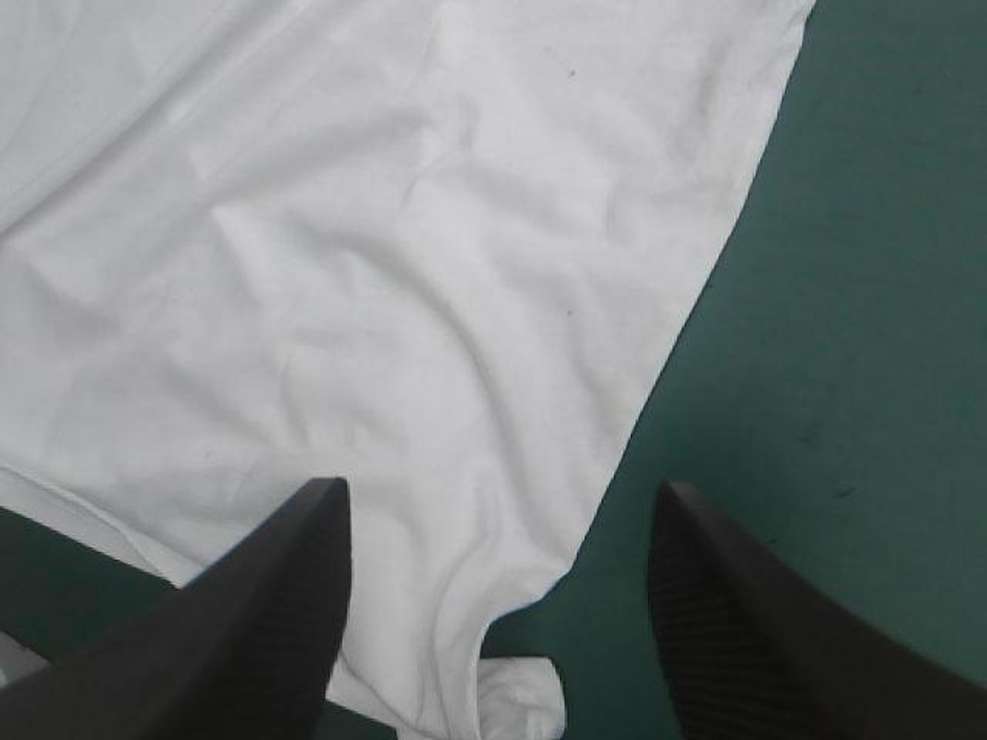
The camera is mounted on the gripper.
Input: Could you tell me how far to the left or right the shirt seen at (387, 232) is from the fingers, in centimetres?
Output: 4.9 left
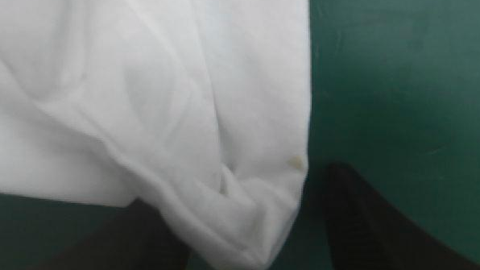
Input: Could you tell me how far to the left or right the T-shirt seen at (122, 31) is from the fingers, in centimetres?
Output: 3.5 left
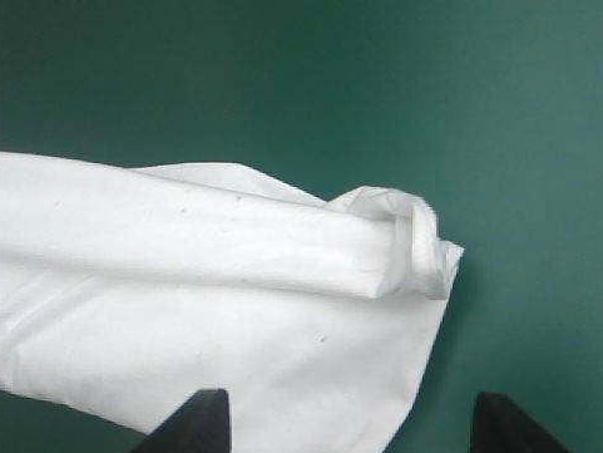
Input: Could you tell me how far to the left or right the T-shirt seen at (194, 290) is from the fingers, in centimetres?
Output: 7.9 left
